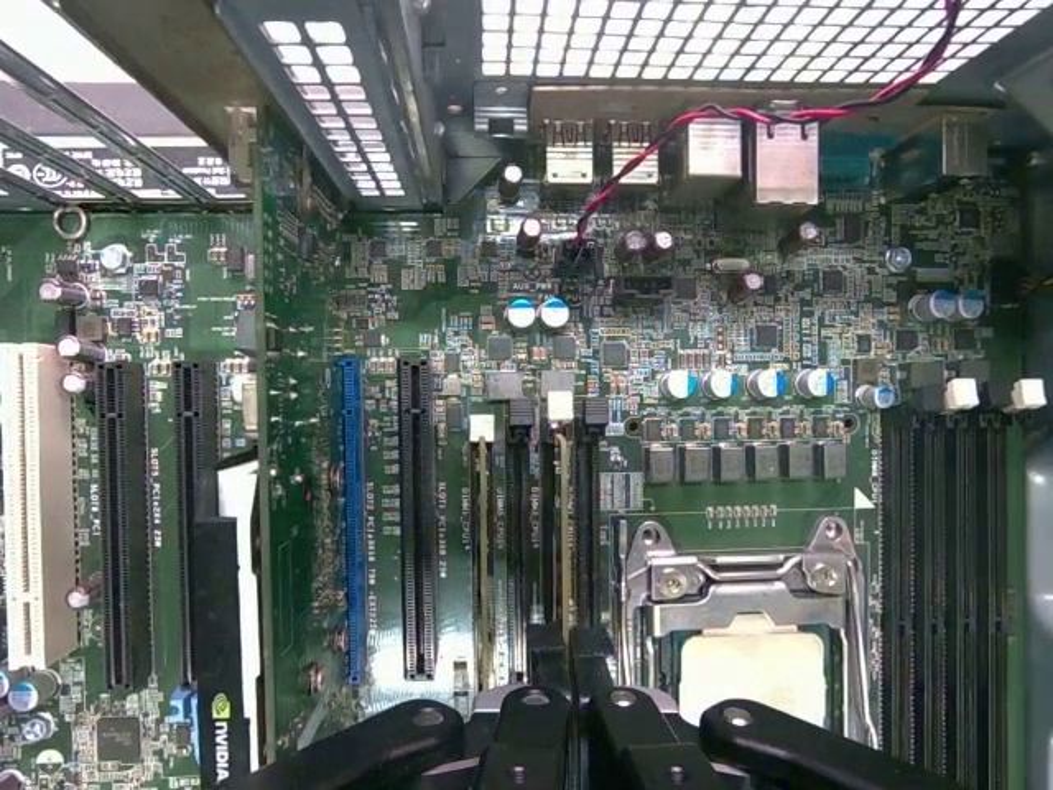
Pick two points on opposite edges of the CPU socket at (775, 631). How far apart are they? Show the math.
Physical size ~ 7.7 cm
Edges: (619, 636), (868, 629)
Size in the image = sqrt((868 - 619)**2 + (636 - 629)**2) = 249 px
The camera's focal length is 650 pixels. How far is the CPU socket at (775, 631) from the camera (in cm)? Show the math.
Depth = focal length * physical size / size in the image = 650 * 7.7 / 249 = 20.1 cm
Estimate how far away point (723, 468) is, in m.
0.187
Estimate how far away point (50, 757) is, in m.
0.183
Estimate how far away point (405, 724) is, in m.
0.094
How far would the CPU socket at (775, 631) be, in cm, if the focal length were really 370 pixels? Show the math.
Depth = focal length * physical size / size in the image = 370 * 7.7 / 249 = 11.4 cm
